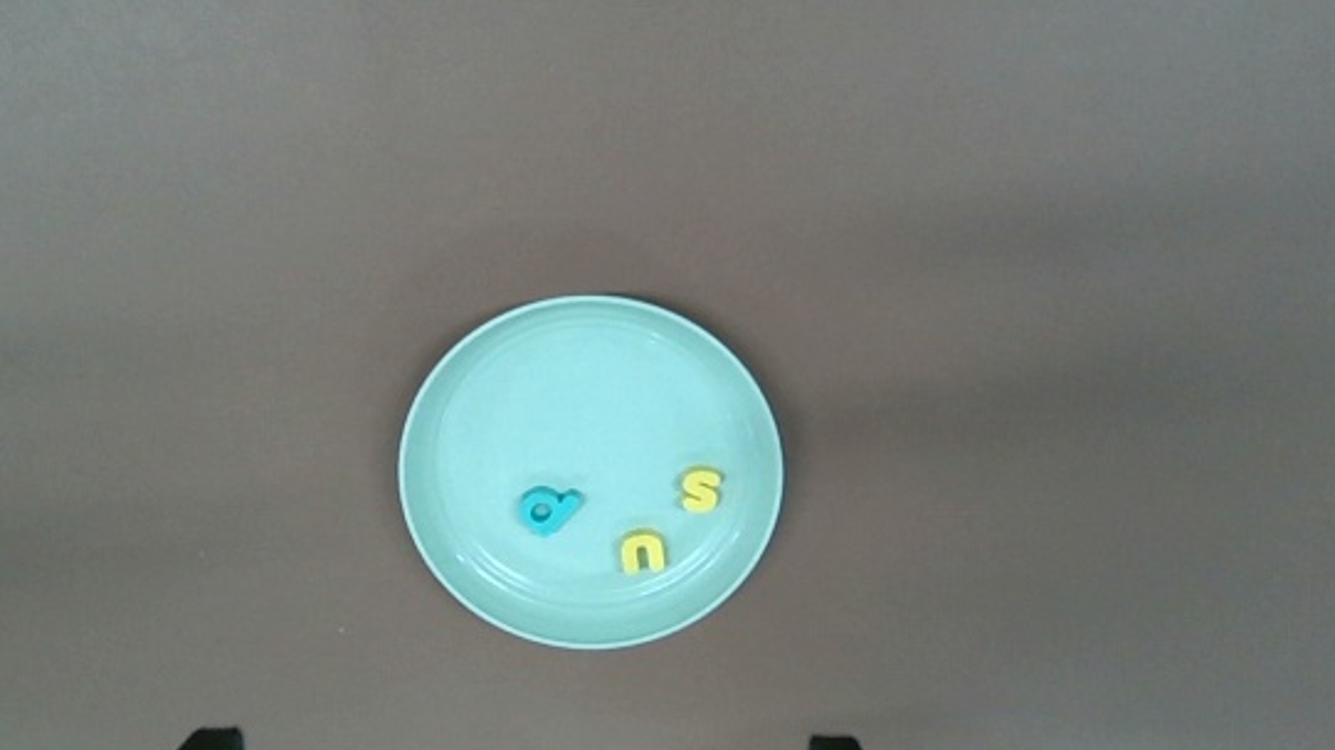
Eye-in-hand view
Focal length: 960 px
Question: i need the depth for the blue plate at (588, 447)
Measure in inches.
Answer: That's 20.1in.

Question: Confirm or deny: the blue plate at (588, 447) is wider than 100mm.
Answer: Yep

